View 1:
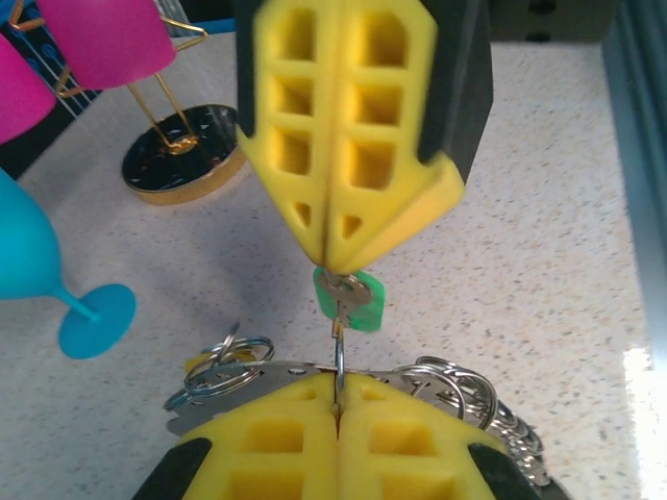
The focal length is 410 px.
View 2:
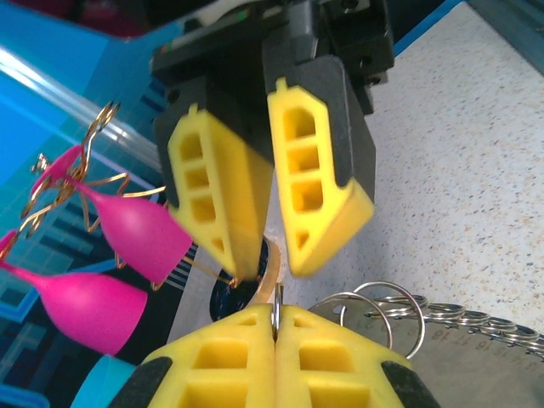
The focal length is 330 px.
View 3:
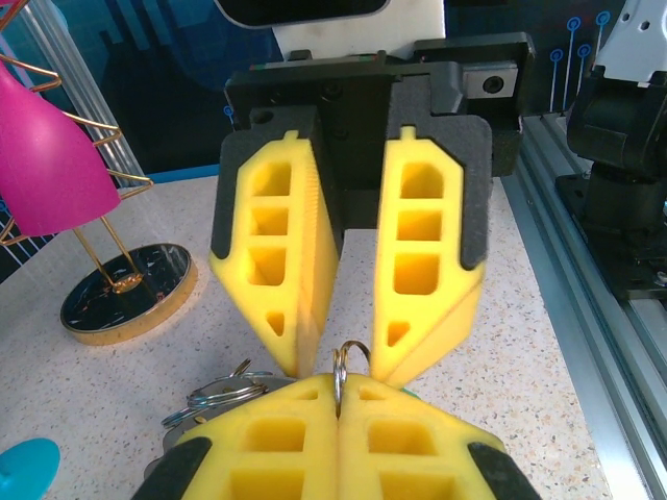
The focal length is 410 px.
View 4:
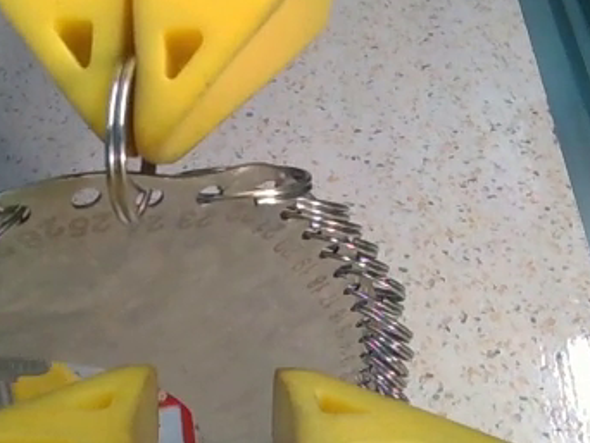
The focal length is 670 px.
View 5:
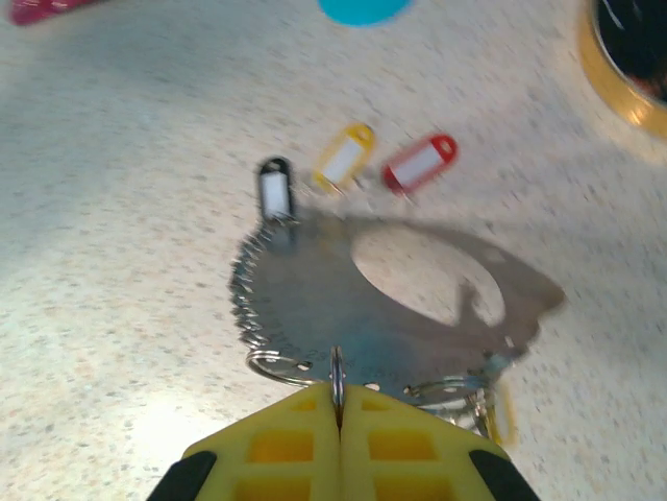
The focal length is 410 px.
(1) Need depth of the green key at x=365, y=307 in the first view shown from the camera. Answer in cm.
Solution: The camera is 11.5 cm from the green key at x=365, y=307 in the first view shown.
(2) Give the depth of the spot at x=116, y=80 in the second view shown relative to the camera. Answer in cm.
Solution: The spot at x=116, y=80 in the second view shown sits about 72.2 cm away.
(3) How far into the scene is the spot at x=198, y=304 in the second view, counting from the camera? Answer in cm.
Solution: I'd say 63.8 cm.
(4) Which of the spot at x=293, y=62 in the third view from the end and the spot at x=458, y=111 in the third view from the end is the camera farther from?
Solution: The spot at x=293, y=62 in the third view from the end, I'd say.
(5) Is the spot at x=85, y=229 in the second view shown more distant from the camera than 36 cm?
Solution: Yes
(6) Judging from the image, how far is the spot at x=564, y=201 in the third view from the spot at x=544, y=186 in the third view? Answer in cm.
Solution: I'd say 4.2 cm.
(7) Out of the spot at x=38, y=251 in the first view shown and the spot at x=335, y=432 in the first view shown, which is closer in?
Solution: It looks like the spot at x=335, y=432 in the first view shown is nearer.
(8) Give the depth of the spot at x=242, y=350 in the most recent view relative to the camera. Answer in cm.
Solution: The depth is 24.8 cm.
